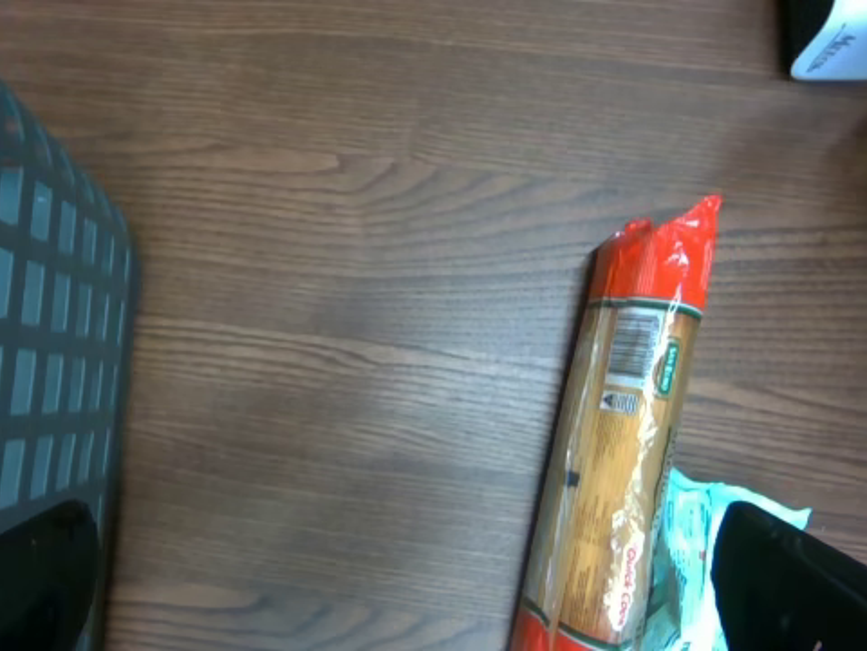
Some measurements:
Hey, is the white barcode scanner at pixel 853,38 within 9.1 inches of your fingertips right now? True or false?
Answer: False.
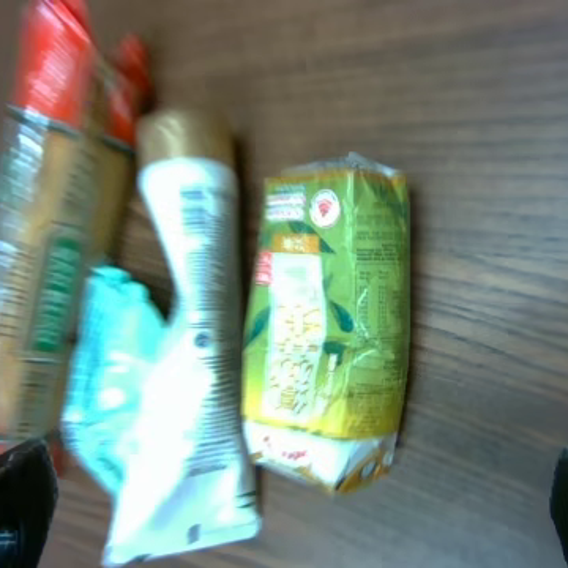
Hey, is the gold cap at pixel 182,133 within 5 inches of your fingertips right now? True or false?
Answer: False.
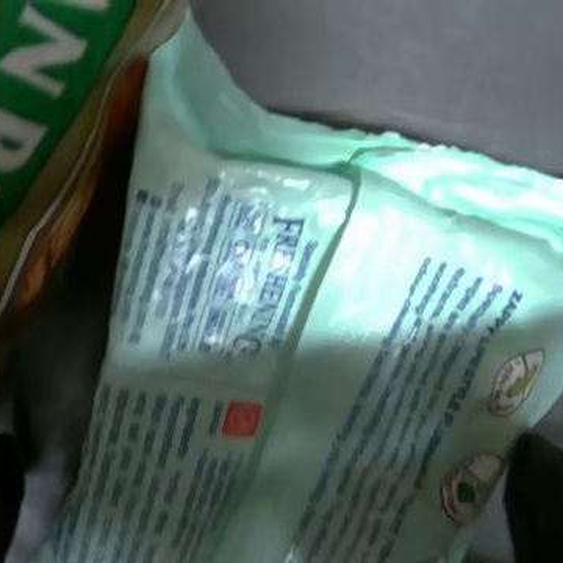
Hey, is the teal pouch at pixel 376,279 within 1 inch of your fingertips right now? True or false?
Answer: False.
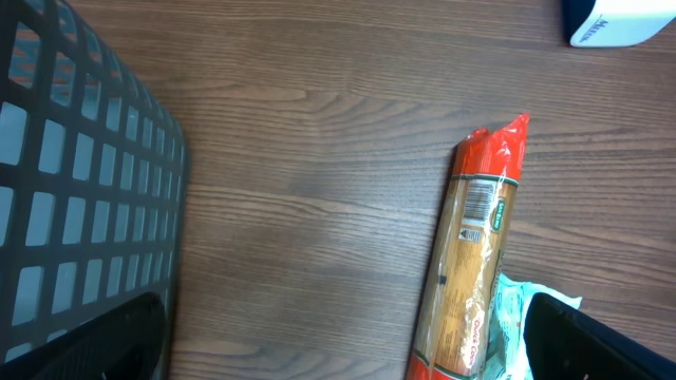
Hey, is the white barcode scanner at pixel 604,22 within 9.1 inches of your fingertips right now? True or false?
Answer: False.
